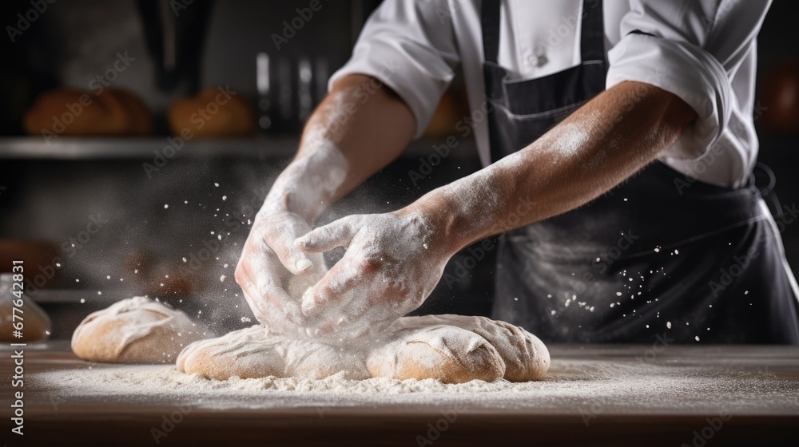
The vector from the raw dough at <385, 354> to the dough ball at <267, 357> has a length of 116 mm.
The depth of the dough ball at <267, 357> is 1055 mm.
